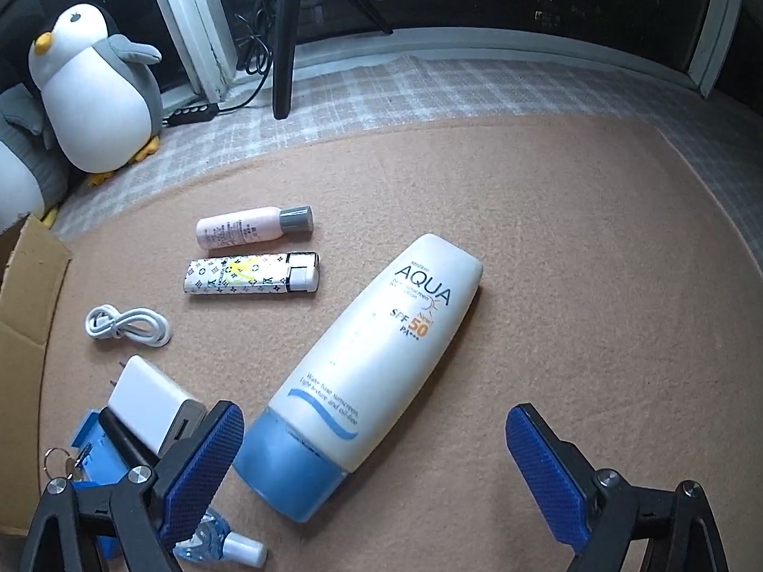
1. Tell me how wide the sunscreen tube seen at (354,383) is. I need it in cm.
About 4.4 centimetres.
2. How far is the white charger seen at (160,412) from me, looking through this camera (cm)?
About 13.0 centimetres.
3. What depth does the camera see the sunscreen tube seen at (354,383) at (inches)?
About 5.0 inches.
